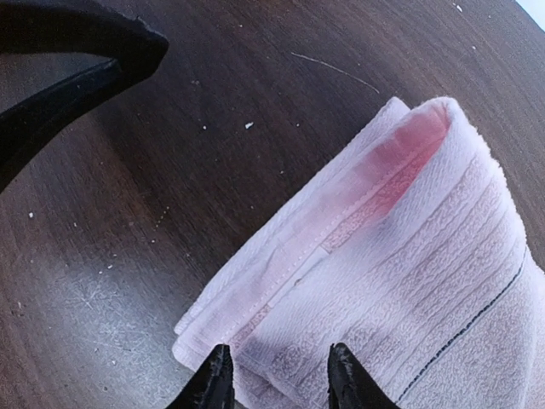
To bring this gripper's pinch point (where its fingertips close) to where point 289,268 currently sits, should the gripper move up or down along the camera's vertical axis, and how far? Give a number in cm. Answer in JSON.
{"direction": "up", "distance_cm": 2.9}

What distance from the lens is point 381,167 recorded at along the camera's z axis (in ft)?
0.366

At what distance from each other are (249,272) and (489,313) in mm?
106

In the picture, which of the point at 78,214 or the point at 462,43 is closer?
the point at 78,214

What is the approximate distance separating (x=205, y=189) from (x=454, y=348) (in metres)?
0.133

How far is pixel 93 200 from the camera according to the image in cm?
12.0

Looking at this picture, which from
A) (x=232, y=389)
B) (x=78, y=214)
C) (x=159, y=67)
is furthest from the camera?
(x=159, y=67)

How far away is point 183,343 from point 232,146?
0.089 m

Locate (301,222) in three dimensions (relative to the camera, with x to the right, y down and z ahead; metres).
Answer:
(0.010, 0.008, 0.113)

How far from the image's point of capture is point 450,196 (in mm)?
88

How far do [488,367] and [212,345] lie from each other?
5.02 inches

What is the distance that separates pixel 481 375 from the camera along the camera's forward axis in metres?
0.096

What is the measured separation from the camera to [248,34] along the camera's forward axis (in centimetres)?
15.0

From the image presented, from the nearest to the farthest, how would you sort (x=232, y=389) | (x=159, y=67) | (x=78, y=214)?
(x=232, y=389) → (x=78, y=214) → (x=159, y=67)

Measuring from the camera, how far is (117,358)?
105 mm

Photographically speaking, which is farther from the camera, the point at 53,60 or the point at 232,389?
the point at 53,60

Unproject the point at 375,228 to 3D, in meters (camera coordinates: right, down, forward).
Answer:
(0.035, 0.009, 0.099)

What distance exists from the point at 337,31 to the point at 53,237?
0.201 m

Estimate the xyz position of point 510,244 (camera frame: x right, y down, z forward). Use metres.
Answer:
(0.096, 0.017, 0.091)

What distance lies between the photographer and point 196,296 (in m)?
0.116

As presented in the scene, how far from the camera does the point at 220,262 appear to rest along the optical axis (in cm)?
12.0

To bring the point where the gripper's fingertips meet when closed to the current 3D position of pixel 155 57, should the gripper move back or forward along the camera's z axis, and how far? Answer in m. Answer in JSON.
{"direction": "back", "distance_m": 0.019}

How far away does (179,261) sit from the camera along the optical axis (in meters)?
0.119

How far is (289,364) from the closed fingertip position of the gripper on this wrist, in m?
0.008

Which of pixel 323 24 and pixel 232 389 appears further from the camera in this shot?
pixel 323 24

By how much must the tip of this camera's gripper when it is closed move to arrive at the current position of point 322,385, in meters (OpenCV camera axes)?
(0.016, 0.016, 0.003)

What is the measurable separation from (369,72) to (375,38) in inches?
1.31
